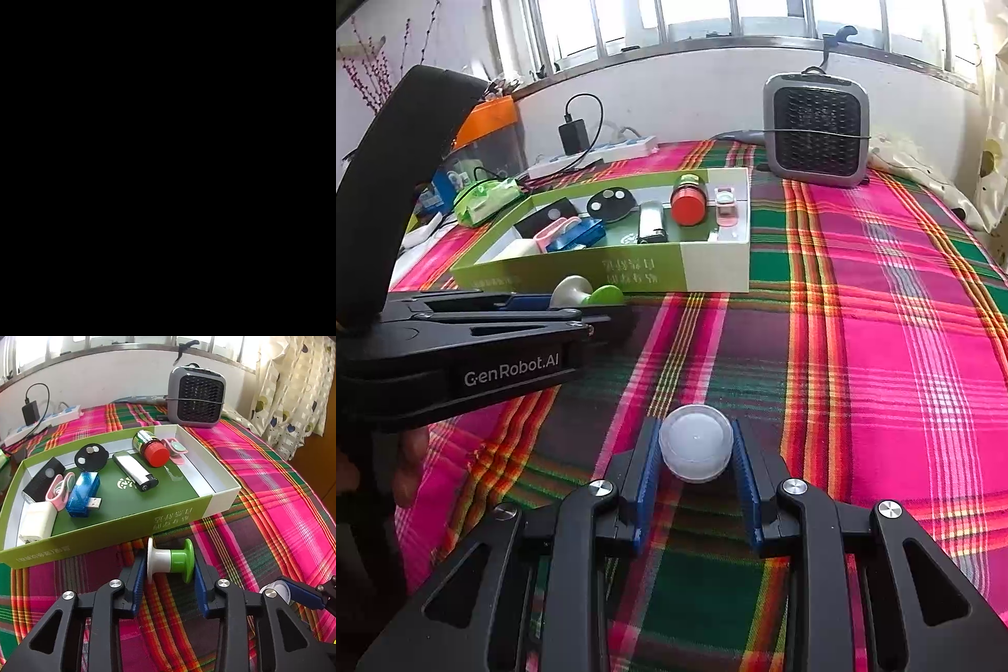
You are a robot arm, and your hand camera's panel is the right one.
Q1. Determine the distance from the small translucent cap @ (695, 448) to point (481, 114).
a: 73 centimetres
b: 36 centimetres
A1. a

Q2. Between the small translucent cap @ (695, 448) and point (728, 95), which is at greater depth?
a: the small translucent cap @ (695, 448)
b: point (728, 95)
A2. b

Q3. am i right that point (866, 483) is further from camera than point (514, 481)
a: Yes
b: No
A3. b

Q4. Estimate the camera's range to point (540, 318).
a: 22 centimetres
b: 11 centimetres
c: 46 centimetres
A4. b

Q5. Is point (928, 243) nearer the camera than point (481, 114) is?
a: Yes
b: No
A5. a

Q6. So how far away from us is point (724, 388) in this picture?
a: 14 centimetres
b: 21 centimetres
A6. a

